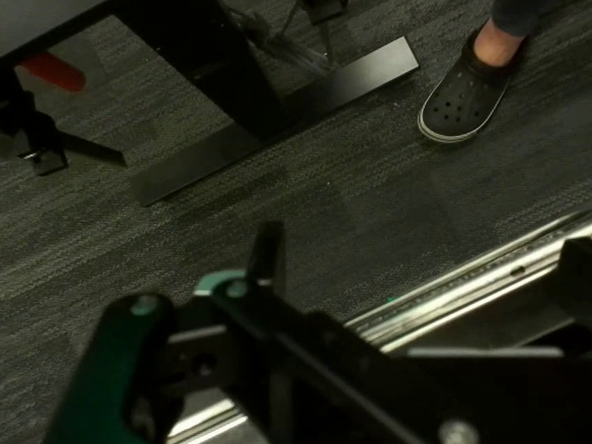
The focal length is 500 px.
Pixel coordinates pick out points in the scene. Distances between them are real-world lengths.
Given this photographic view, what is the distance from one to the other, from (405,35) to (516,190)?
37.1 centimetres

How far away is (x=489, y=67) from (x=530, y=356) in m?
0.885

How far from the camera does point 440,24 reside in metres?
0.960

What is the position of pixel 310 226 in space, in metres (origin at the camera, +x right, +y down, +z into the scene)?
(0.029, 0.009, 0.994)

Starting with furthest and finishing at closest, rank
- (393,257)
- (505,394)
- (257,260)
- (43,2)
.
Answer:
(393,257), (43,2), (257,260), (505,394)

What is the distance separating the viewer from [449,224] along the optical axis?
3.102 feet

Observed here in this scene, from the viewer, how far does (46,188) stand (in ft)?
3.661

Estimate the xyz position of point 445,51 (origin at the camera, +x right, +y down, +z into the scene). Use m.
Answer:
(0.291, -0.334, 0.958)

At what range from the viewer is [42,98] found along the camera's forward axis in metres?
1.115

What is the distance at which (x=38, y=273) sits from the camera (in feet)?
3.630

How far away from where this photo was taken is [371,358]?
85 millimetres

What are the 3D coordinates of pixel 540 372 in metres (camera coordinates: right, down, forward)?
(0.044, 0.027, 0.088)

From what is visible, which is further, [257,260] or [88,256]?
[88,256]

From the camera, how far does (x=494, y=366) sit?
0.090 meters

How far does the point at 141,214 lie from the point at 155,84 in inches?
10.74

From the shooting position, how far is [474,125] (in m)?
0.893

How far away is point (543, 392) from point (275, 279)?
0.063m

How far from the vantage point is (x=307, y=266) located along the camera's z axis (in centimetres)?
99.0

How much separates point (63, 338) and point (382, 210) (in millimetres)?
716

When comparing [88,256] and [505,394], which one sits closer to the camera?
[505,394]

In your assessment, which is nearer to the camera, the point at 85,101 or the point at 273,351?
the point at 273,351

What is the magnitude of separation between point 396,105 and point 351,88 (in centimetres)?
10.1

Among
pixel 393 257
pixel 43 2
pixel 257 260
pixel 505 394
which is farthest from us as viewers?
pixel 393 257
